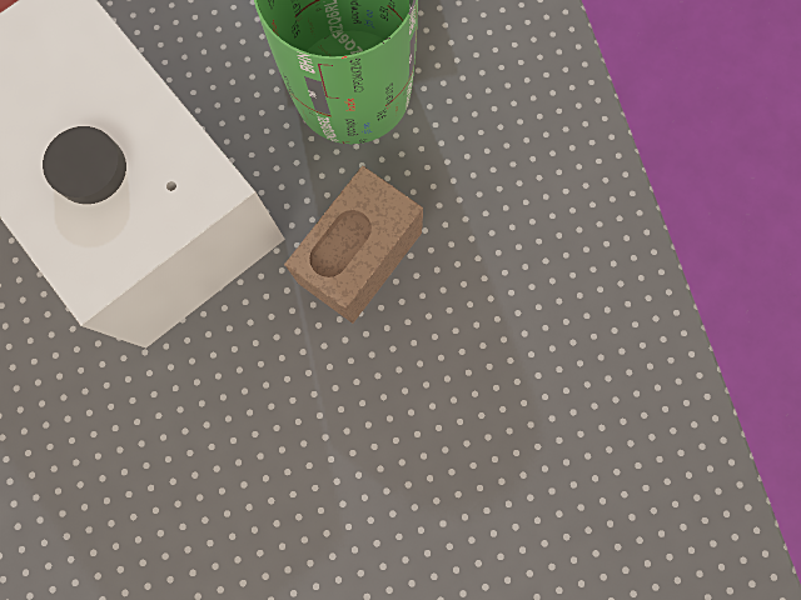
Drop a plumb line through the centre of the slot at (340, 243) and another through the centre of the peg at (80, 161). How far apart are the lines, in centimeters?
Roughly 11.2 centimetres.
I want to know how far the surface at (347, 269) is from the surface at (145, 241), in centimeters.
Roughly 9.1 centimetres.
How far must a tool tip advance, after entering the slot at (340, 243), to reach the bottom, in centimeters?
Roughly 0.8 centimetres.
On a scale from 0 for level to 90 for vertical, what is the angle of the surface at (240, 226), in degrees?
Roughly 90 deg.
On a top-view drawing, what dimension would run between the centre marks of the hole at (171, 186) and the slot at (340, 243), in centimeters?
Roughly 7.4 centimetres.
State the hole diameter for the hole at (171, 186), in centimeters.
Roughly 0.5 centimetres.
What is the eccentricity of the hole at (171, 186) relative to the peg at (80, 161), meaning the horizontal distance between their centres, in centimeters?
Roughly 3.8 centimetres.
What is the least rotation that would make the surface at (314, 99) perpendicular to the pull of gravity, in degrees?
Roughly 89 deg.
